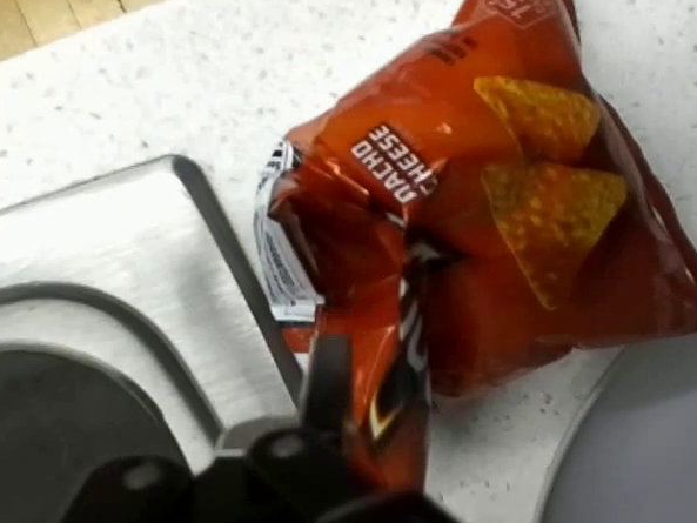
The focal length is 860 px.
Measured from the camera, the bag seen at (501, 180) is 21 centimetres away.
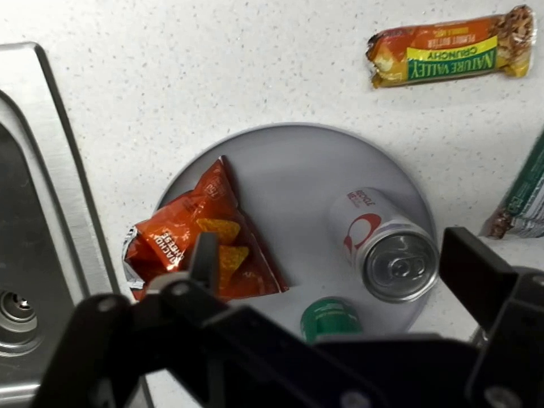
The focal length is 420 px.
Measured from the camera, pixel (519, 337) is 9 centimetres away.
